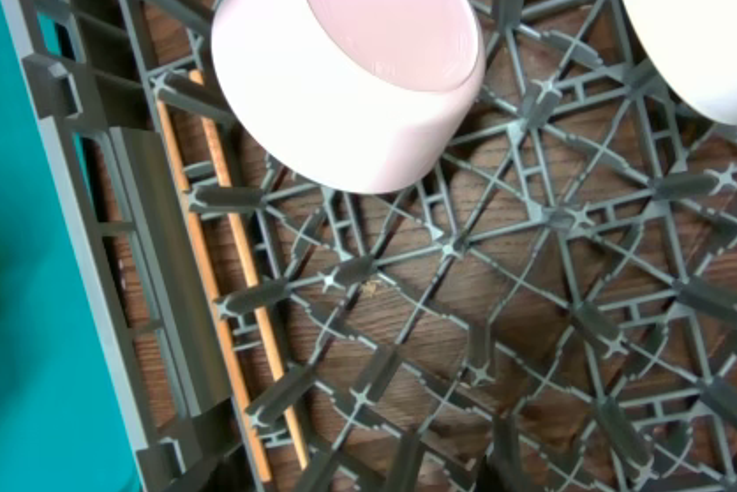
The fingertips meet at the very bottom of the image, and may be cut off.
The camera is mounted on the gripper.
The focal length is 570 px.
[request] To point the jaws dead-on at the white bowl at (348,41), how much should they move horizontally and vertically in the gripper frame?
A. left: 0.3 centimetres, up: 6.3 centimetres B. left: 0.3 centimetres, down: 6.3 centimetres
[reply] A
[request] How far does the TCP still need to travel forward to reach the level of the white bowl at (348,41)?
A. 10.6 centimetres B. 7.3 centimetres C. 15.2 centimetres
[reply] C
